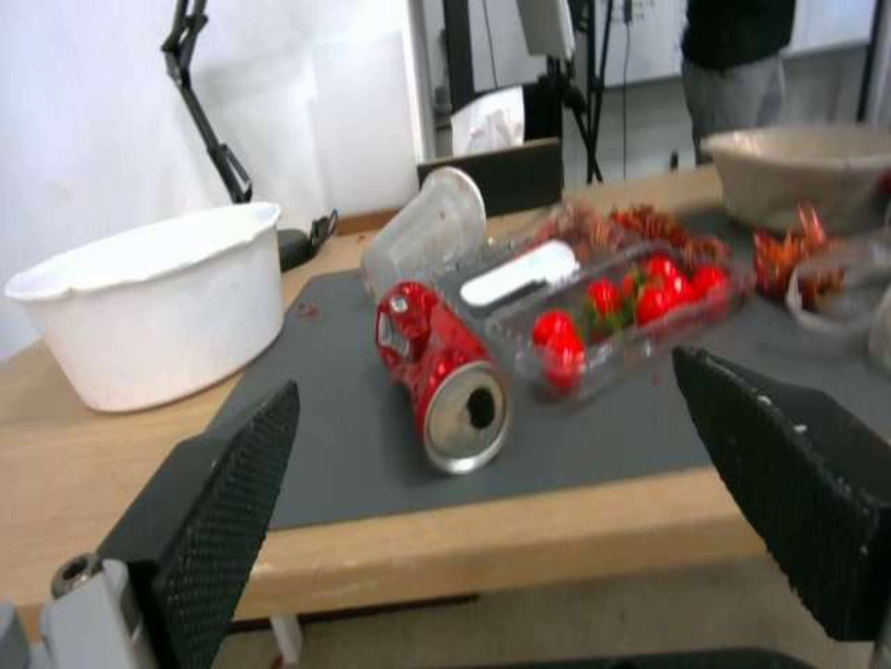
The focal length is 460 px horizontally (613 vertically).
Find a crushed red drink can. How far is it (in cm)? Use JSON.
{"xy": [432, 351], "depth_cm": 26.1}
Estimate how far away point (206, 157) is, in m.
0.810
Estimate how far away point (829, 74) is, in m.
2.890
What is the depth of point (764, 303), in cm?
37.1
